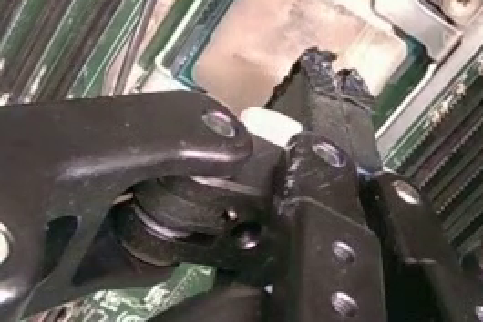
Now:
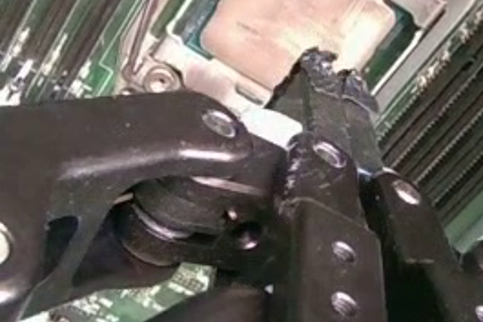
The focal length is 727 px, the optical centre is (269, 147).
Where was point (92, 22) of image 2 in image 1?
[72, 54]
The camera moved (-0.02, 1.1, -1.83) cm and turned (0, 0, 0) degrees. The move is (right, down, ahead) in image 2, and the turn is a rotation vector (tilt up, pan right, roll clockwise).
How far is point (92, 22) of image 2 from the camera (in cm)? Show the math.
Same point in image 1: (72, 54)
Lens distortion: small
Without the rotation = (72, 54) rotated by (0, 0, 0) degrees = (72, 54)
Disparity in y = 54 - 22 = 32 px
Pixels from centre = 54 - 147 = -93 px
Depth = (focal length · move down - pixels from centre · move ahead) / disparity = (727 · 1.1 - (-93) · (-1.83)) / 32 = (799.7 - 170.19) / 32 = 629.51 / 32 = 19.7 cm
